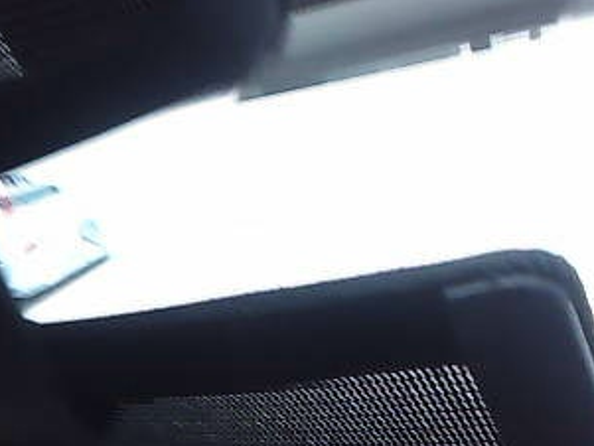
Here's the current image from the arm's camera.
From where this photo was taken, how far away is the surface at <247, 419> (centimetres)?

Depth: 32.4cm.

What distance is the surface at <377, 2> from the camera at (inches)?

40.5in from the camera.

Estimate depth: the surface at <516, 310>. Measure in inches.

The depth is 9.9in.

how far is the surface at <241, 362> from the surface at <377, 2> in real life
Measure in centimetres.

My estimate is 79.9cm.

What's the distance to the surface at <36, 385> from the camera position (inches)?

Depth: 11.8in.

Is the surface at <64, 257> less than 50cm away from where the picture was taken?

no

